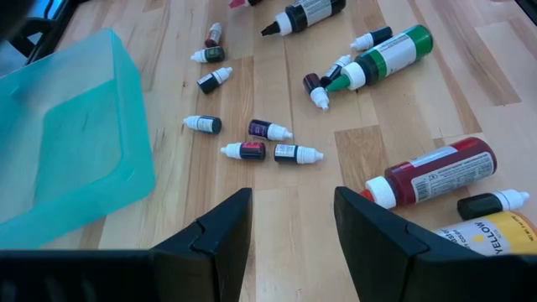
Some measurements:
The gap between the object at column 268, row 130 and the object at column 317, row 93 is 4.5 centimetres.
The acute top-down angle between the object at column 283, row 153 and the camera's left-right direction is 11°.
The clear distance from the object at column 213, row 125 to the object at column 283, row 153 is 8.0 centimetres.
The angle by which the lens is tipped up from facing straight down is 33°.
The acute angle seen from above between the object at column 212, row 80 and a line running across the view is 32°.
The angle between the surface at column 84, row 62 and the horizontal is 84°.
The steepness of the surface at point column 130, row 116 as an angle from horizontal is 83°.
